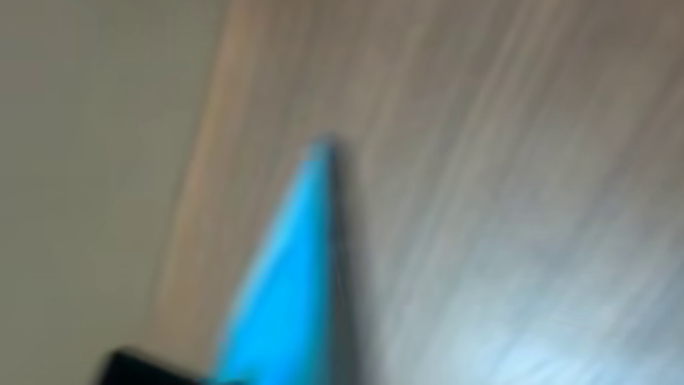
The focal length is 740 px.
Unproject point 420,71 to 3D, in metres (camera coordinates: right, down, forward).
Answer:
(0.051, -0.078, 0.495)

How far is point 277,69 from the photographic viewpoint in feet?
1.92

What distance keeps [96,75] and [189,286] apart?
0.780ft

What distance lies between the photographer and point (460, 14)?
0.47m

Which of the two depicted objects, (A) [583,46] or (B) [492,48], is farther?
(B) [492,48]

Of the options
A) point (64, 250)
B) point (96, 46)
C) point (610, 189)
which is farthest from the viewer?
point (64, 250)

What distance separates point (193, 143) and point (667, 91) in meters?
0.41

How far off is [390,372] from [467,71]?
230mm

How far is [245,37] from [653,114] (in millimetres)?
326

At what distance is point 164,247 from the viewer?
71.8cm

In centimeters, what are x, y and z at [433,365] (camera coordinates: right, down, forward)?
(6.6, 12.5, 52.2)

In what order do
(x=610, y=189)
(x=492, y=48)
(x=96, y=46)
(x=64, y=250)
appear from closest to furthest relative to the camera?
(x=610, y=189) → (x=492, y=48) → (x=96, y=46) → (x=64, y=250)

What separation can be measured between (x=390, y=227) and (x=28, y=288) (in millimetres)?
320

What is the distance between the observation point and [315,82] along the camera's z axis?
0.56 m

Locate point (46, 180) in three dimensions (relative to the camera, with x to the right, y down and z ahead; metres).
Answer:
(-0.230, -0.009, 0.572)

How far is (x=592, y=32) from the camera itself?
0.42m

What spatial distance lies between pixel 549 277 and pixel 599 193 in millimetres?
61

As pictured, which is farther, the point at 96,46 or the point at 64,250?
the point at 64,250

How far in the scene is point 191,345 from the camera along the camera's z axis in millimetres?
724

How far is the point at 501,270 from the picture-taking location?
1.558ft

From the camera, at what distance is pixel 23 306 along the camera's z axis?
62.6cm

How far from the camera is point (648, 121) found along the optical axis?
0.40 m

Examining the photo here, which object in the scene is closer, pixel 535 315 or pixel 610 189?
pixel 610 189
